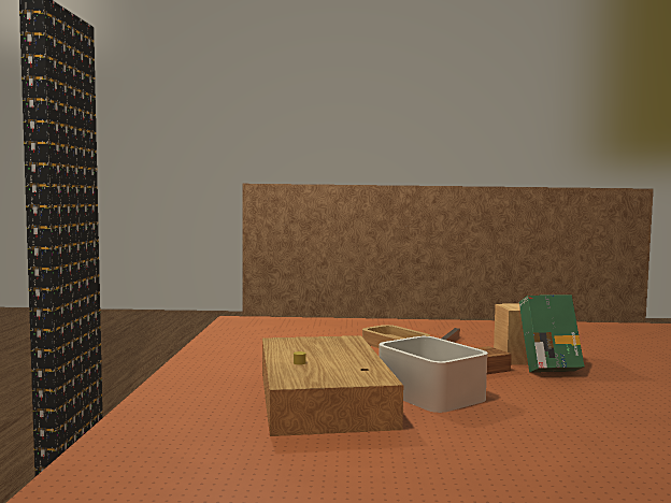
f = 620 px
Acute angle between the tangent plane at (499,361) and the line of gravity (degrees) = 1
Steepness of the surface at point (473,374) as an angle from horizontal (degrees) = 90
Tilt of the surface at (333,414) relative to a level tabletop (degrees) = 90
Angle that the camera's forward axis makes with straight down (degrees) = 85
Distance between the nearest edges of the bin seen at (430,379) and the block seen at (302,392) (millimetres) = 4
